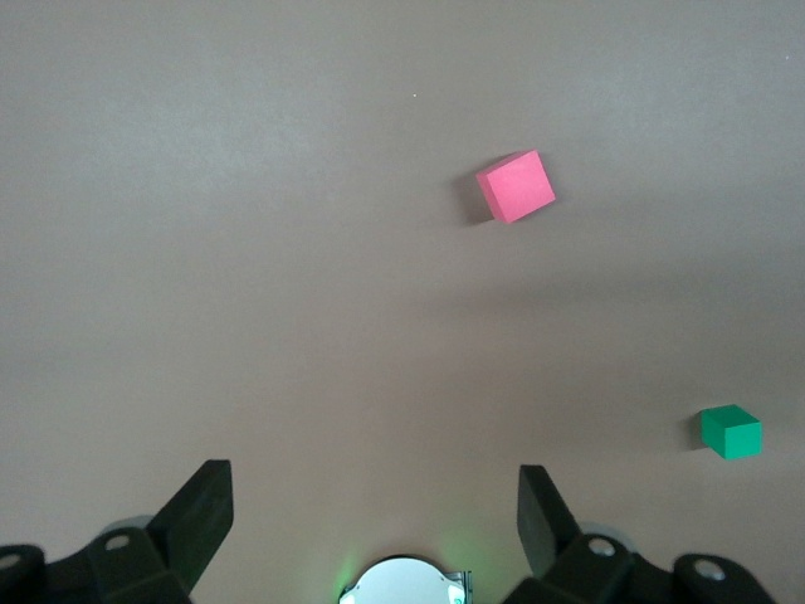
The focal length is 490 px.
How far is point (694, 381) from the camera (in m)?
0.669
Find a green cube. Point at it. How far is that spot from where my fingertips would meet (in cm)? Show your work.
Where the fingertips would meet: at (375, 491), depth ≈ 16.4 cm
Green cube: at (731, 430), depth ≈ 63.4 cm
Forward = object depth - fingertip depth = 63.4 - 16.4 = 47.0 cm
Right of the fingertips ≈ 43.7 cm
Down from the fingertips ≈ 10.0 cm
Total distance = √(forward² + right² + down²) = √(47.0² + 43.7² + 10.0²) = 65.0 cm
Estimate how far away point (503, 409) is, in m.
0.666
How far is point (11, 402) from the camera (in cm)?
63.1
